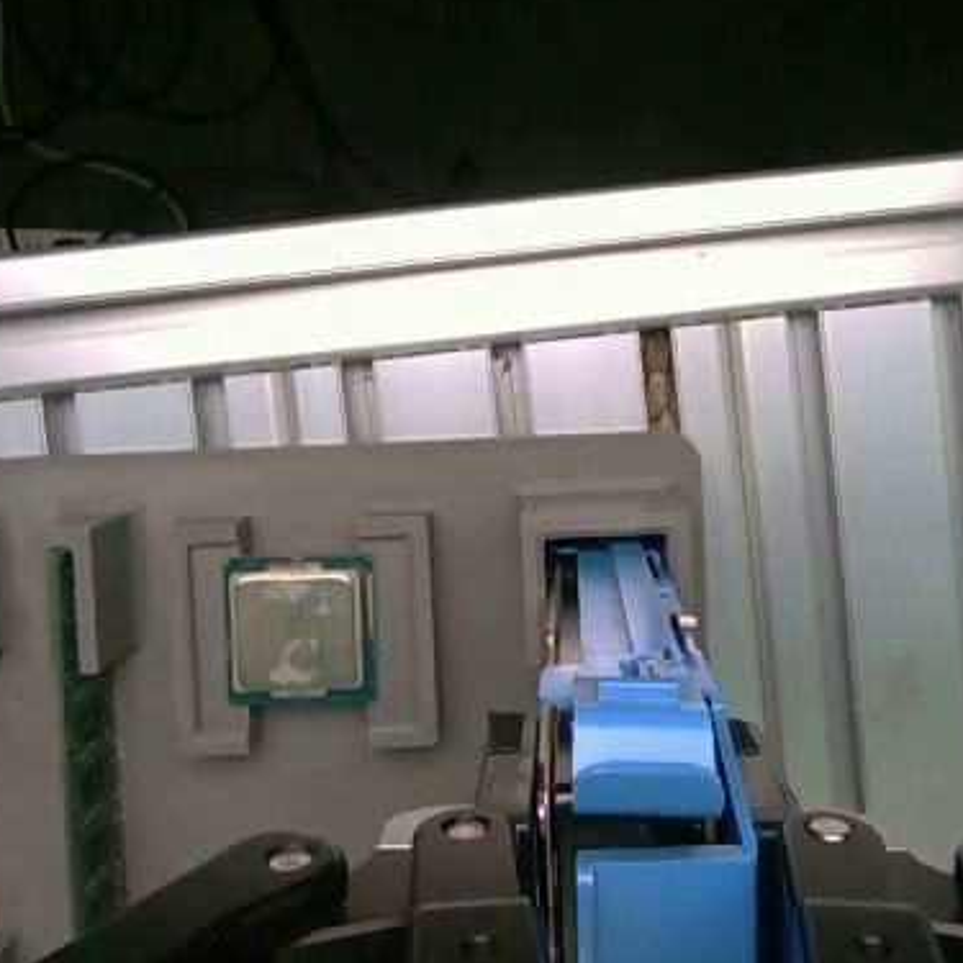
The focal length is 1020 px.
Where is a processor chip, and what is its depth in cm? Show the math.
Position in the image: (299, 627)
Edges: (224, 632), (373, 625)
Size in the image = sqrt((373 - 224)^2 + (632 - 625)^2) = 149 px
Physical size ≈ 3.6 cm
Distance = focal length * physical size / size in the image = 1020 * 3.6 / 149 = 24.6 cm
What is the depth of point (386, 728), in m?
0.253
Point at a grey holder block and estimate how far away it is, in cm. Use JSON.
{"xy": [448, 504], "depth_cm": 26.1}
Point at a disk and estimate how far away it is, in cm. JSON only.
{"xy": [643, 756], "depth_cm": 12.0}
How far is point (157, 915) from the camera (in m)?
0.092
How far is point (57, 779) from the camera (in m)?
0.257
